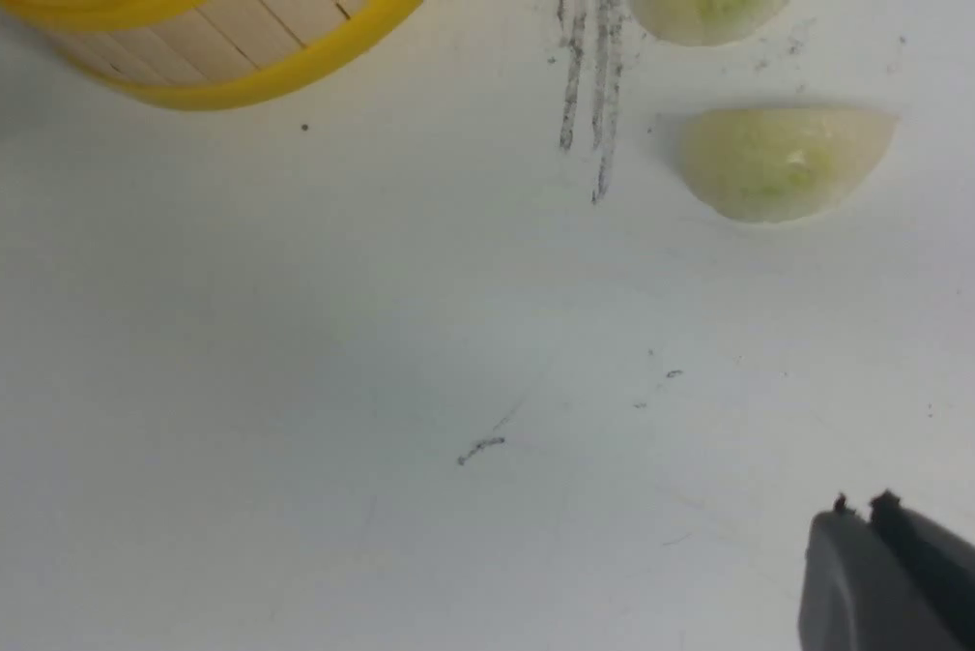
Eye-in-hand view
1. longest dimension the green dumpling
Tell me briefly.
Looks like 5.3 centimetres.
2. Would a 2 centimetres slot accommodate the green dumpling widthwise?
no
